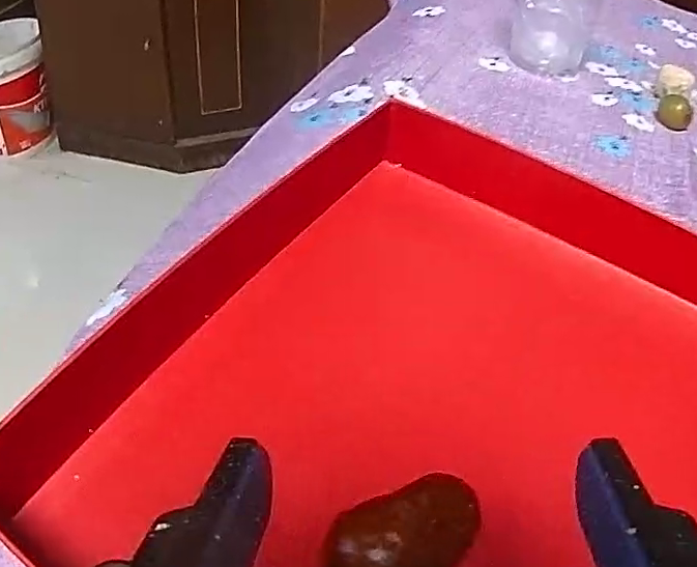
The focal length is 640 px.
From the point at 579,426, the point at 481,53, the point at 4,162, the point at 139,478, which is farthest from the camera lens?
the point at 4,162

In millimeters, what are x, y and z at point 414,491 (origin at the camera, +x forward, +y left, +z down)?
(159, -16, 54)

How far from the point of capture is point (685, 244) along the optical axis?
0.769ft

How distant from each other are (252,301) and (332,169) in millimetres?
66

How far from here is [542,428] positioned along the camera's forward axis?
0.200 meters

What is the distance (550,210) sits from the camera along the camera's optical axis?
26.1 cm

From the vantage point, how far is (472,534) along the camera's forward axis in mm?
157

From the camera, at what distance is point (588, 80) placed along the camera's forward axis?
0.415 metres

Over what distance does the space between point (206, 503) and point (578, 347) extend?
0.552 feet

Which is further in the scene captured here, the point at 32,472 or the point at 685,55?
the point at 685,55

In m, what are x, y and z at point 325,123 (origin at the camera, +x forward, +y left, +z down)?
(0.328, 0.013, -0.084)

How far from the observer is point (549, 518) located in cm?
17.7

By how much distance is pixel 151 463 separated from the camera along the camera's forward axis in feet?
0.589

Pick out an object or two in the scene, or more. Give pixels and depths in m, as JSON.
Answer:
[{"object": "red box", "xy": [181, 314], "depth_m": 0.202}]

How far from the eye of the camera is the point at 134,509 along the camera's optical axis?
169 millimetres

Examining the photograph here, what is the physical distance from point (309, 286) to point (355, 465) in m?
0.075

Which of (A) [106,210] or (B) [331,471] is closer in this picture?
(B) [331,471]

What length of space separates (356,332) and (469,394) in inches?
1.77
